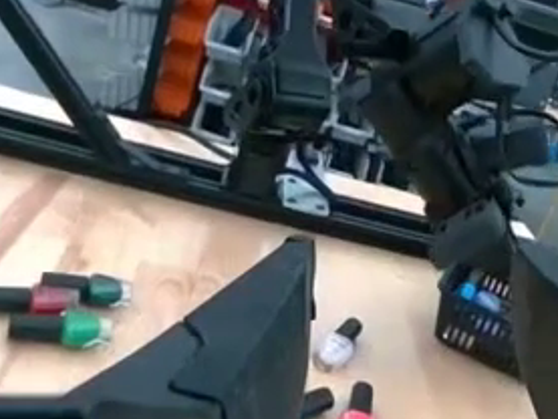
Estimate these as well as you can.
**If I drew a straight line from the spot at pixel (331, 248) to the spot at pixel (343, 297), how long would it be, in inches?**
3.5 inches

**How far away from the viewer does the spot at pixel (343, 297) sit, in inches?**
22.9 inches

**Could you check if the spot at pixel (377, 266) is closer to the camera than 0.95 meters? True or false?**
true

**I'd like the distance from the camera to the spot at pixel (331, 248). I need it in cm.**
66.3 centimeters

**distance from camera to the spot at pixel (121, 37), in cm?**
268.4 centimeters

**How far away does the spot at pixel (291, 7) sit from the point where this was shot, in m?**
0.597 meters

